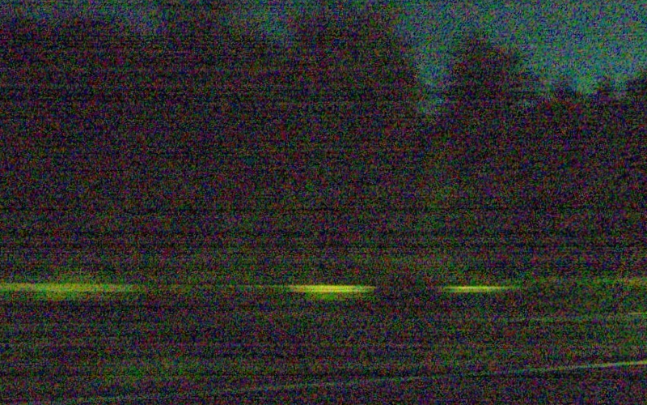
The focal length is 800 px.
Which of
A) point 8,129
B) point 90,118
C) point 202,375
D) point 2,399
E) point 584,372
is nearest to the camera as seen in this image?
point 2,399

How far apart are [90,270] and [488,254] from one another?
28.1 meters

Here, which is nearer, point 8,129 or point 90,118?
point 8,129

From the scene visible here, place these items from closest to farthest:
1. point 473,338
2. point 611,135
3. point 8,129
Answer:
point 473,338 < point 8,129 < point 611,135

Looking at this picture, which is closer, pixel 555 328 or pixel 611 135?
pixel 555 328

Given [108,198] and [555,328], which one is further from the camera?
[108,198]

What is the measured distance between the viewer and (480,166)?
58.5 meters

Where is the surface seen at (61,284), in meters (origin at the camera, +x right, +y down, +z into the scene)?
(-10.93, 3.24, 31.85)

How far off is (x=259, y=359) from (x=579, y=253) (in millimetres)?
50346

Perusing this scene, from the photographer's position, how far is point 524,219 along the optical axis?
55034 millimetres

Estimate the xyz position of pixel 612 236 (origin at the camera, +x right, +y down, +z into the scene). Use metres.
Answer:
(21.11, 2.65, 63.48)

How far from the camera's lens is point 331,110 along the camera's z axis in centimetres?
4623

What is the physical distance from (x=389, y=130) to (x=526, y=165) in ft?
44.2

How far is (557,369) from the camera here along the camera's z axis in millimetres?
14082

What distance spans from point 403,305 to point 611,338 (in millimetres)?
5560

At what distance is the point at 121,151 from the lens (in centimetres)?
3787

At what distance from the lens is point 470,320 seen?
16318 millimetres

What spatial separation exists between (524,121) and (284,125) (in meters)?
26.9

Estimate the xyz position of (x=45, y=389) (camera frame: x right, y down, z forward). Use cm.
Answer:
(-363, 234, 988)

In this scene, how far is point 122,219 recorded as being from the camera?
36.0 meters

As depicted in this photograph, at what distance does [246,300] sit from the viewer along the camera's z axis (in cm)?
1359

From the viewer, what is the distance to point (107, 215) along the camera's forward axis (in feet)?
116

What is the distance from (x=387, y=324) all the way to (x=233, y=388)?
16.5 ft
